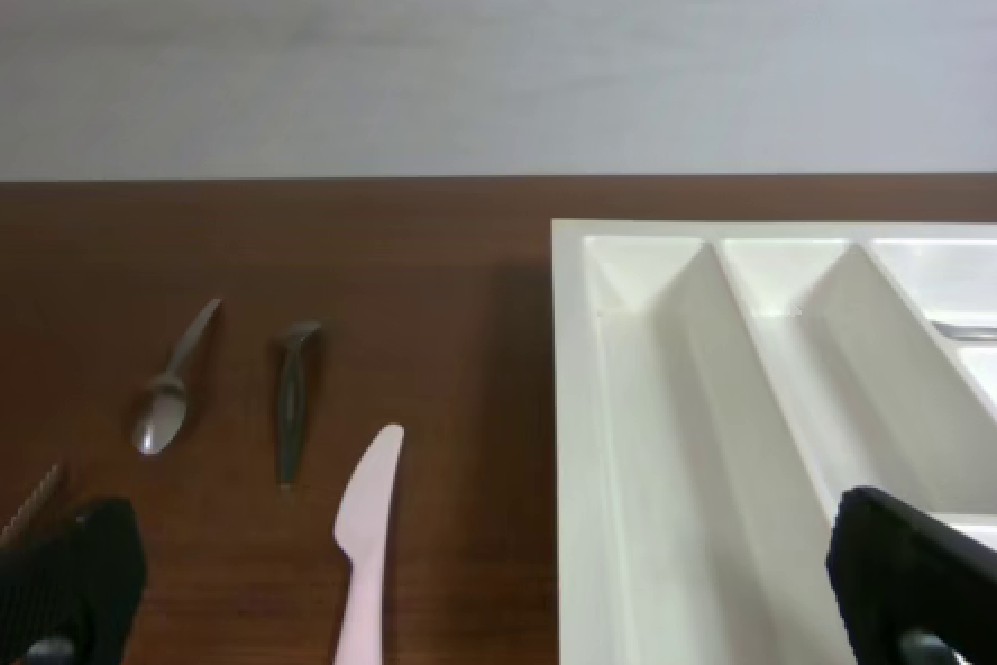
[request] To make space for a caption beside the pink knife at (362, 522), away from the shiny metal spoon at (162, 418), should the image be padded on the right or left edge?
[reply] right
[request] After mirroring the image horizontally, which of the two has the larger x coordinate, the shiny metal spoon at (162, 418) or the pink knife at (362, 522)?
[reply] the shiny metal spoon
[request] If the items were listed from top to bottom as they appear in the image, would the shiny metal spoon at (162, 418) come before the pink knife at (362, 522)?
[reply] yes
